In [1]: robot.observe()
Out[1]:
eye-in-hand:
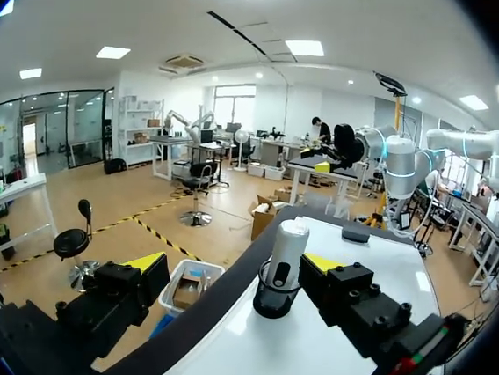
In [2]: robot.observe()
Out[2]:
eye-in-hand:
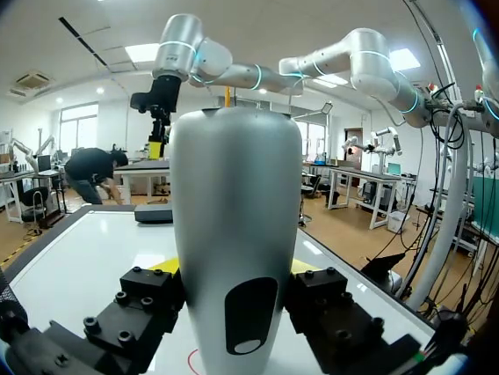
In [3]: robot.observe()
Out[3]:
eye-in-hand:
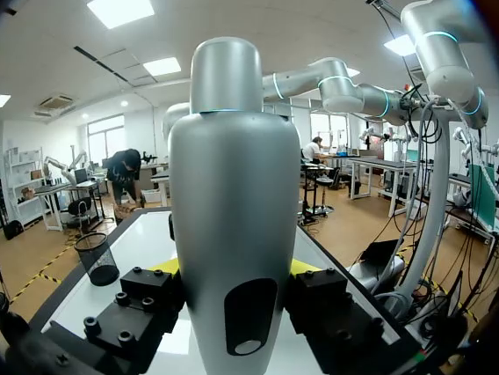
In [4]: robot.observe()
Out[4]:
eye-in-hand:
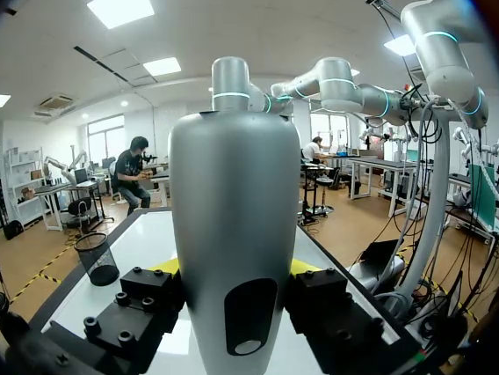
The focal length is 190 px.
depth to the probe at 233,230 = 0.07 m.
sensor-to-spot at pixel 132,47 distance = 1.67 m.
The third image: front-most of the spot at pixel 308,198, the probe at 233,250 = The probe at 233,250.
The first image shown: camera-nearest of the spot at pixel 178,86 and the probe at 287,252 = The probe at 287,252.
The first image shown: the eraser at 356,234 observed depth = 0.57 m.
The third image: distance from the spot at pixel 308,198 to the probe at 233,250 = 3.29 m.
